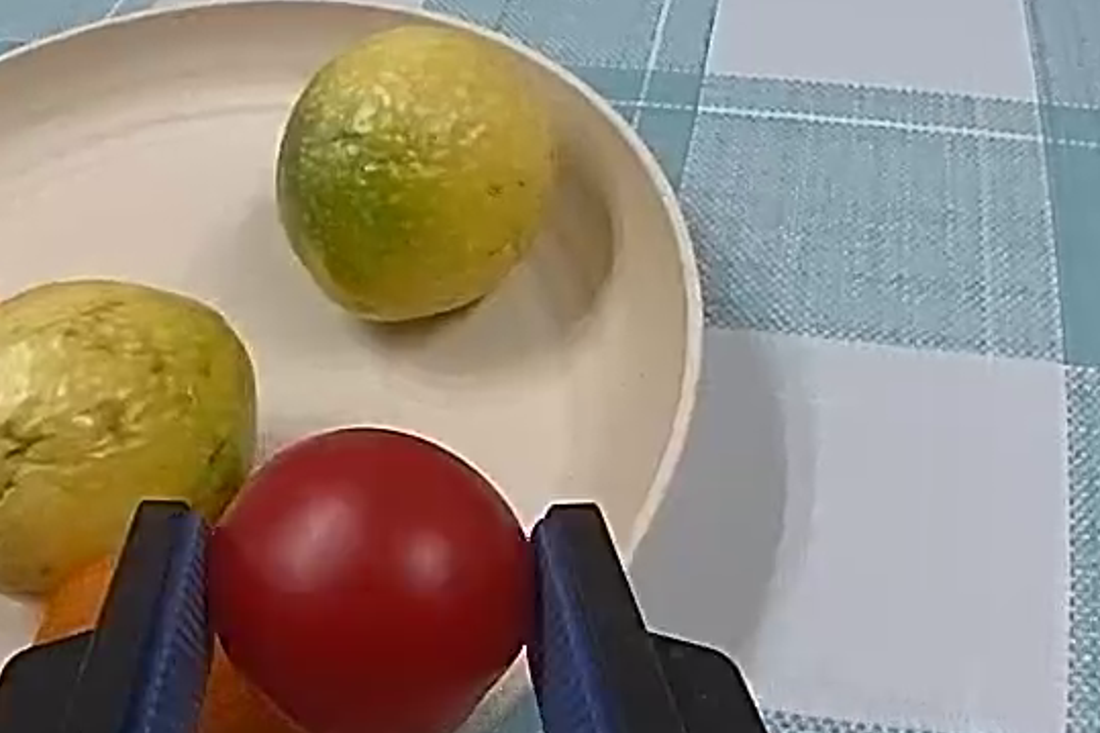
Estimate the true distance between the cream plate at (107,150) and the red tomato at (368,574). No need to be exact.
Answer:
about 7 inches
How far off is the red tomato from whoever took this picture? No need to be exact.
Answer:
about 4 inches
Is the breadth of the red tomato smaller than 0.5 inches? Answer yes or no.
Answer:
no
